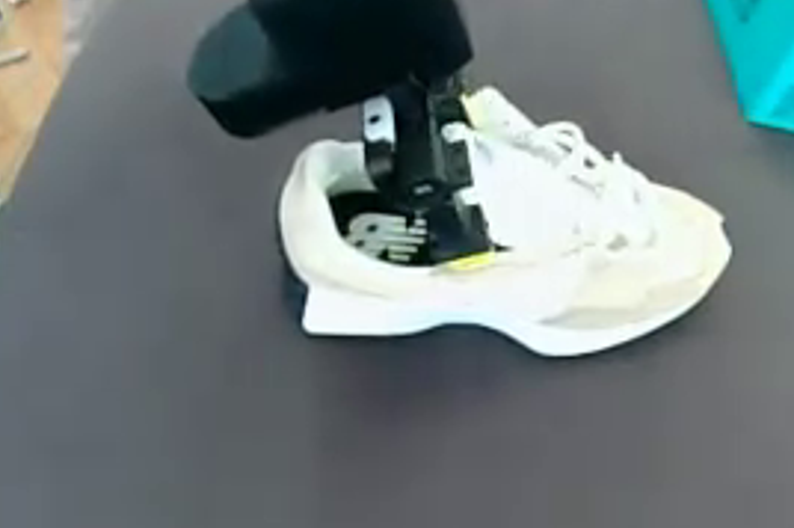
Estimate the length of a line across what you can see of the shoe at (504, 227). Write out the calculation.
Real size ≈ 13.0 cm
Opposite edges: (496, 329), (515, 110)
Apparent size = √((515 - 496)² + (329 - 110)²) = 220 px
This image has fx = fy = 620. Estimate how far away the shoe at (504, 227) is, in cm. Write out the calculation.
Distance = focal length · real size / apparent size = 620 · 13.0 / 220 = 36.6 cm
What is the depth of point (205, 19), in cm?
50.6
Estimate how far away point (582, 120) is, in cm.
47.1
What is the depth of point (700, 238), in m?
0.364
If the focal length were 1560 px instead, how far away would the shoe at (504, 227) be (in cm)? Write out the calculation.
Distance = focal length · real size / apparent size = 1560 · 13.0 / 220 = 92.2 cm
